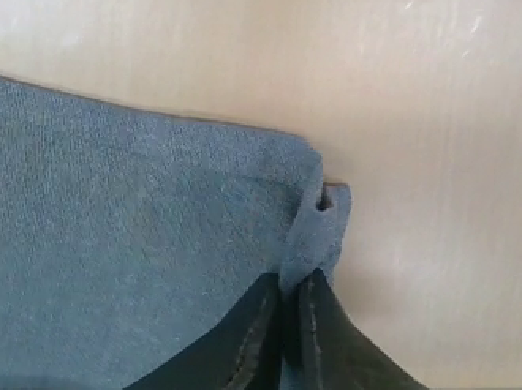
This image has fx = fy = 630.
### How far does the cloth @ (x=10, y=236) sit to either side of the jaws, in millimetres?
65 millimetres to the left

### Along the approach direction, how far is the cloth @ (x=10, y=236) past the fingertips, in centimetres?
0.6 centimetres

